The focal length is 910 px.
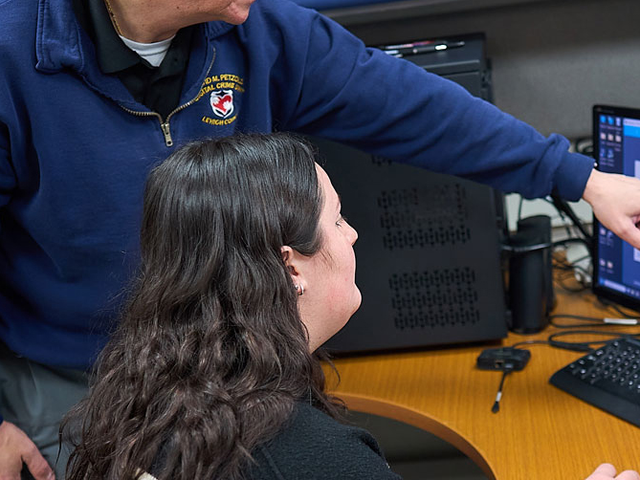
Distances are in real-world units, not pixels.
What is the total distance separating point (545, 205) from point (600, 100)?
0.24 m

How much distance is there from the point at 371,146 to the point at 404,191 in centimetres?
13

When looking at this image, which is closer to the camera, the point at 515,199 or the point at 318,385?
the point at 318,385

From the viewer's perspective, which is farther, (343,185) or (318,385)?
(343,185)

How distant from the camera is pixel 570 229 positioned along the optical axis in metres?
1.88

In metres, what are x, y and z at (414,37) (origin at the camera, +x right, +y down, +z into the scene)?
(0.19, -0.40, 1.83)

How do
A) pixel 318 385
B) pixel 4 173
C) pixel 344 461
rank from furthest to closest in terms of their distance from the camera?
pixel 4 173 → pixel 318 385 → pixel 344 461

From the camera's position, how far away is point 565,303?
1649mm

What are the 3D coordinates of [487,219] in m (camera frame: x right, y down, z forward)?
(0.28, -0.03, 1.49)

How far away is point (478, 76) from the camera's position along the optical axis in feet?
4.85

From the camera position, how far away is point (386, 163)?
4.94ft

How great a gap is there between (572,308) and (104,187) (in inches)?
34.0

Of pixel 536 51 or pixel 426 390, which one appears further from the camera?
pixel 536 51

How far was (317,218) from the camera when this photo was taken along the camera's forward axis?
0.92 metres

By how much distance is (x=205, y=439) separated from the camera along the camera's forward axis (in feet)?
2.57

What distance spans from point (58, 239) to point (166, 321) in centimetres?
42

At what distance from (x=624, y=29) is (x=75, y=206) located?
112 centimetres

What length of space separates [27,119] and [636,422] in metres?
0.90

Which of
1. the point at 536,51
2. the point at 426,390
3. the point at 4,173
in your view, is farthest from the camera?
the point at 536,51

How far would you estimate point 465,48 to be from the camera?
160cm

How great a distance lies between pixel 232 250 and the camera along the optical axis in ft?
2.86

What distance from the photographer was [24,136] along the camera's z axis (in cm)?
119

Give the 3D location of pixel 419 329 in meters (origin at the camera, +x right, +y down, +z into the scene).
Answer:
(0.17, 0.15, 1.57)
